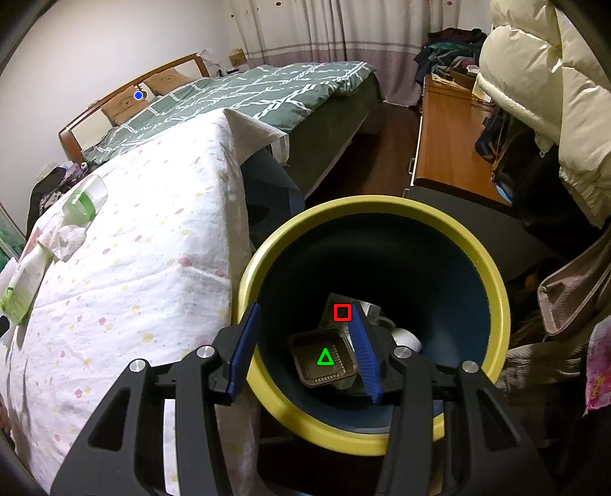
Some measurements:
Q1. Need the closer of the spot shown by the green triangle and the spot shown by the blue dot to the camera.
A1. spot shown by the green triangle

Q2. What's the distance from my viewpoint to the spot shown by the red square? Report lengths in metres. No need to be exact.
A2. 0.30

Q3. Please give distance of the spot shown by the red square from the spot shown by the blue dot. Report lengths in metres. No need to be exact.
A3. 2.66

